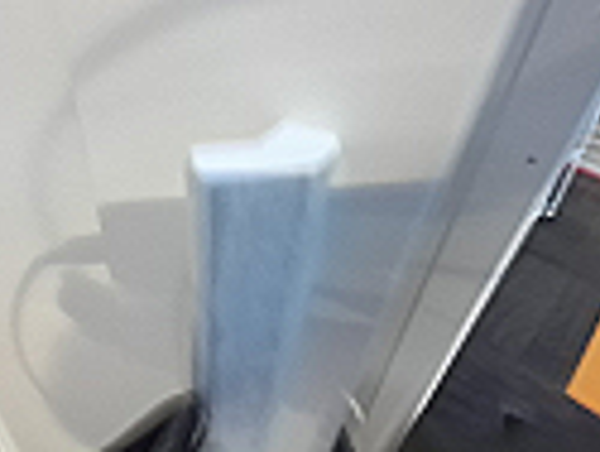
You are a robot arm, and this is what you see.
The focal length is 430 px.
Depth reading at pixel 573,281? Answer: Approximately 5.9 ft.
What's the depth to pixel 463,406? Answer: Approximately 4.2 ft.
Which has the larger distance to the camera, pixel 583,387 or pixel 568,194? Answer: Pixel 568,194.
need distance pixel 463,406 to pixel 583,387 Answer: Approximately 1.4 ft.
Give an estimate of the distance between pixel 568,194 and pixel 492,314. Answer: Approximately 3.8 ft.
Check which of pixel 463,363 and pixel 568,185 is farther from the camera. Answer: Pixel 568,185.
